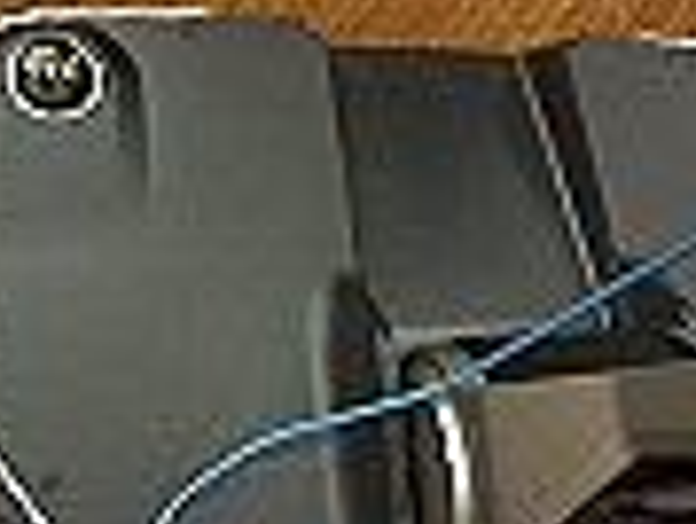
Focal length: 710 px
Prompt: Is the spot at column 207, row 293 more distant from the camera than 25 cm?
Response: yes

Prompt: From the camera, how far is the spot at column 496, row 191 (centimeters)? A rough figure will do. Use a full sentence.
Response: Relative to the camera, the spot at column 496, row 191 sits at a depth of 52 cm.

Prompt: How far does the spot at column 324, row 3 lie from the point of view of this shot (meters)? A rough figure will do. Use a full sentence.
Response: The spot at column 324, row 3 has a depth from the camera of 0.81 m.

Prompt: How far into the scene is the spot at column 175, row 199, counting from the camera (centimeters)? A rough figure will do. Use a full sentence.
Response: The z-distance from the camera to the spot at column 175, row 199 is 41 cm.

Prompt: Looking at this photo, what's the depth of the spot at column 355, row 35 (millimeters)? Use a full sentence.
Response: The distance from the camera to the spot at column 355, row 35 is 813 mm.

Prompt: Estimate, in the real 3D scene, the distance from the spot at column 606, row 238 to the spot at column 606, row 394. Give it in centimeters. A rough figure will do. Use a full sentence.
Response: The 3D distance between the spot at column 606, row 238 and the spot at column 606, row 394 comes to 25 cm.

